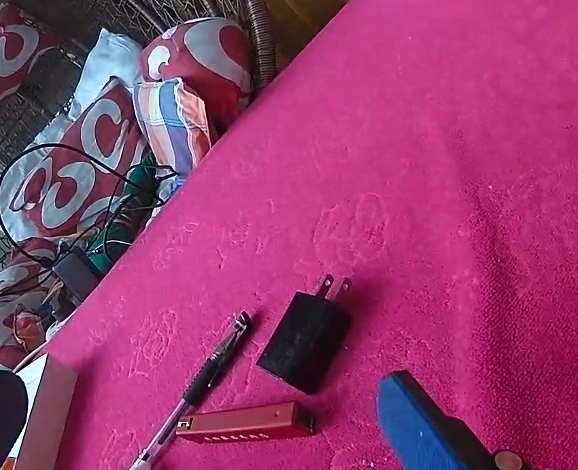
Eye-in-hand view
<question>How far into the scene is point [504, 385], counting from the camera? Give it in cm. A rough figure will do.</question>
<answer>13 centimetres.</answer>
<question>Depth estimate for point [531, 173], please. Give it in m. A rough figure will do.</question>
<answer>0.17 metres.</answer>
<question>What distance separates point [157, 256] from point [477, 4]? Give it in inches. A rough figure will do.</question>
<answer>15 inches.</answer>
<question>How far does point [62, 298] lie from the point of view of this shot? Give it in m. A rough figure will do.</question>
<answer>0.52 metres.</answer>
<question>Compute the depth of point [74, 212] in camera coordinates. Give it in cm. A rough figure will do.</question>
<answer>80 centimetres.</answer>
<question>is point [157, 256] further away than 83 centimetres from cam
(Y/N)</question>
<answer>N.</answer>
